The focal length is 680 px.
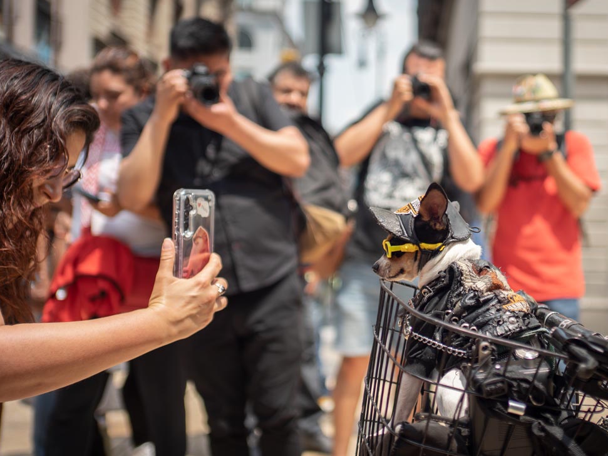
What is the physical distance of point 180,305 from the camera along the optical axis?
1647 mm

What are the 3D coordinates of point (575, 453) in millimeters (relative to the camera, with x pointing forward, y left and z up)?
(1192, -475, -396)

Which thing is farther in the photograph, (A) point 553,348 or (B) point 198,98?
(B) point 198,98

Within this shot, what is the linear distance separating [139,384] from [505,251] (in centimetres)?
191

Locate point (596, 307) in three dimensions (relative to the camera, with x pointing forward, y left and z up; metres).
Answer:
(8.21, -3.52, -0.95)

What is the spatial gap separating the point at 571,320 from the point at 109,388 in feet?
14.2

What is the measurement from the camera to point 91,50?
42.0 ft

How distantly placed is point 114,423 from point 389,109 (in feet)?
10.3

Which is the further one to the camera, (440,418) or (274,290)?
(274,290)

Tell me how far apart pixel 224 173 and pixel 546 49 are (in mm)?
7187

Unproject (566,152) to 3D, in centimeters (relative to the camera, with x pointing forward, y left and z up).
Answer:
(364, -140, 40)

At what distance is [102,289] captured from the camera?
2.87m

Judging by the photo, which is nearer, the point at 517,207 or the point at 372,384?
the point at 372,384

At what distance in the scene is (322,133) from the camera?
12.7 ft

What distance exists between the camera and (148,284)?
305 centimetres

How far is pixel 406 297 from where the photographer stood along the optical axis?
332 centimetres

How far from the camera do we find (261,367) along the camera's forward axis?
9.18 ft

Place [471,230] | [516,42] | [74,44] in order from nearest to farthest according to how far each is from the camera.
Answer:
[471,230] → [516,42] → [74,44]

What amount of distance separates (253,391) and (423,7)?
105 ft

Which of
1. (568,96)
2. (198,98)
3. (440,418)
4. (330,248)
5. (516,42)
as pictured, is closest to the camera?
(440,418)

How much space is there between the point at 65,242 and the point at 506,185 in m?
2.59

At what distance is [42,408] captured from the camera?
3075mm

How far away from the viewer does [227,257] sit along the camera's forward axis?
2.78m
